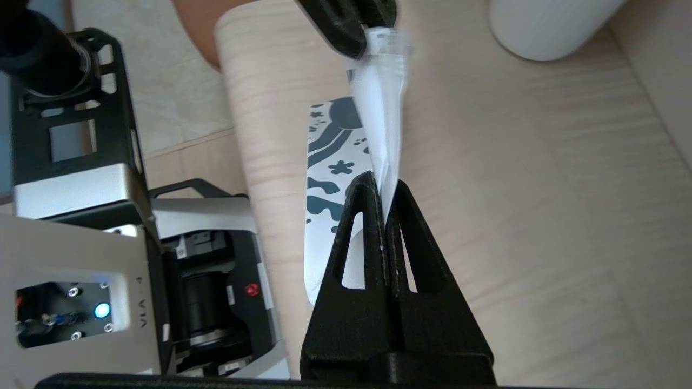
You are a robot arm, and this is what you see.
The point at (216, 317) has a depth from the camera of 815 mm.
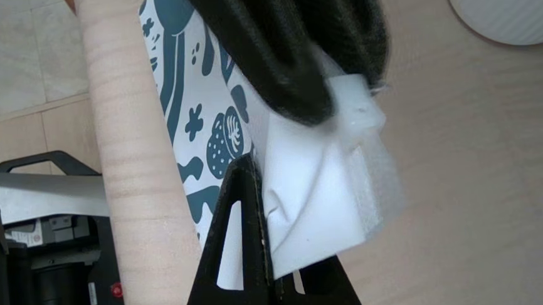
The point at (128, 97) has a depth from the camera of 255 mm.
